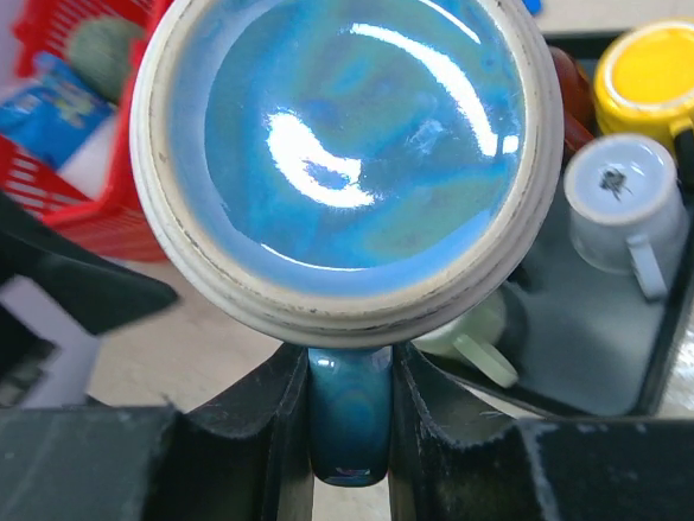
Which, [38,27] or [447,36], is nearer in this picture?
[447,36]

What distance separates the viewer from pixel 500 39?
0.295 feet

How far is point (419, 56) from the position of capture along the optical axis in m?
0.09

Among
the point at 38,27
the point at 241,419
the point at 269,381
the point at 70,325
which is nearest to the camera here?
the point at 241,419

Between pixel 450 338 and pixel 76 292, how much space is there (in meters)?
0.25

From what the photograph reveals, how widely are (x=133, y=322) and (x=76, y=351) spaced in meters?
0.60

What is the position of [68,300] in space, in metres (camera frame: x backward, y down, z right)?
(-0.251, 0.022, -0.150)

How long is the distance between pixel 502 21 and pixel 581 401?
0.36 meters

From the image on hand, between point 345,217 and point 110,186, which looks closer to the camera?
point 345,217

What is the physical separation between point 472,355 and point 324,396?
0.933ft

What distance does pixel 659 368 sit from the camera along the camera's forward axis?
0.33 metres

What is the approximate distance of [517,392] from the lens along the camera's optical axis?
0.39 metres

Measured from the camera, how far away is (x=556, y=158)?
0.09m

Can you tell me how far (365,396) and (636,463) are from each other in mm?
77

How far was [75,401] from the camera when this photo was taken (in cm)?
75.7

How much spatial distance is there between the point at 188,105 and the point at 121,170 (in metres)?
0.35

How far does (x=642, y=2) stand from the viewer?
0.43 m

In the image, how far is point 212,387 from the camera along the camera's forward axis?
597mm

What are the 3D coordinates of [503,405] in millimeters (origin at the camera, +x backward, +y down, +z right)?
(-400, 126, 137)

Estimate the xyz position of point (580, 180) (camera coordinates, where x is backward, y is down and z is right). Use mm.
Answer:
(-327, -56, 165)

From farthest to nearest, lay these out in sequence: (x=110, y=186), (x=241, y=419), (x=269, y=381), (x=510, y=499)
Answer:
(x=110, y=186), (x=269, y=381), (x=241, y=419), (x=510, y=499)

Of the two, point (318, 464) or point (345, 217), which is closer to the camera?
point (345, 217)

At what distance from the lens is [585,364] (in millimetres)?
374
